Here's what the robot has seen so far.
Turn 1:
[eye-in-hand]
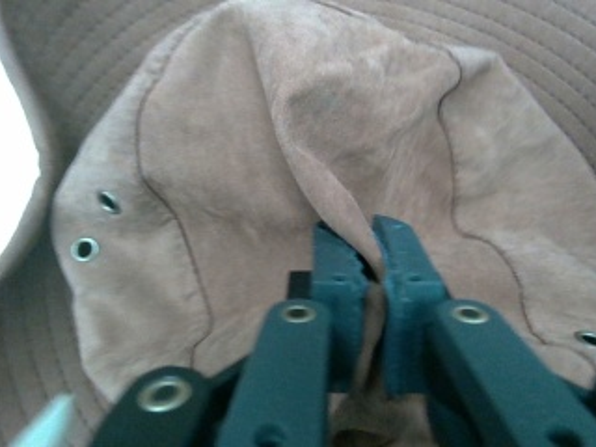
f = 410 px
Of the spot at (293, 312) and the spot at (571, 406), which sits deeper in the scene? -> The spot at (293, 312).
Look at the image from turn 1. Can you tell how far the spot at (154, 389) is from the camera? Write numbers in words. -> Fifty-eight millimetres.
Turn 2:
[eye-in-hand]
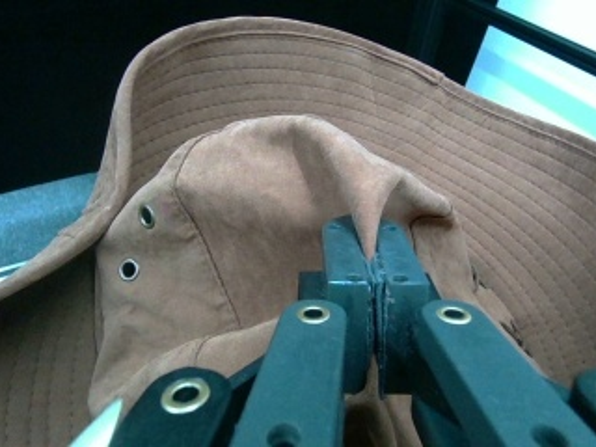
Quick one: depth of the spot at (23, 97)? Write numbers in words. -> One thousand one hundred millimetres.
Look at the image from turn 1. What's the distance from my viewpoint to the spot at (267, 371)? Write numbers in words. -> Fifty-seven millimetres.
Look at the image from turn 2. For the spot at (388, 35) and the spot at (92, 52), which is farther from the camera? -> The spot at (388, 35).
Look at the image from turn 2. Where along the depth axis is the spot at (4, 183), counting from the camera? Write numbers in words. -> One thousand two hundred sixty-six millimetres.
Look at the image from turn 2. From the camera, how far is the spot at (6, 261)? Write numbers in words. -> One thousand two hundred seventy millimetres.
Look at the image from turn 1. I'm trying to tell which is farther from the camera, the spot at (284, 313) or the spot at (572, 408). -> The spot at (284, 313).
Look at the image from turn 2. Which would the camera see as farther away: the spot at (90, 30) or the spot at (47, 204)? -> The spot at (47, 204).
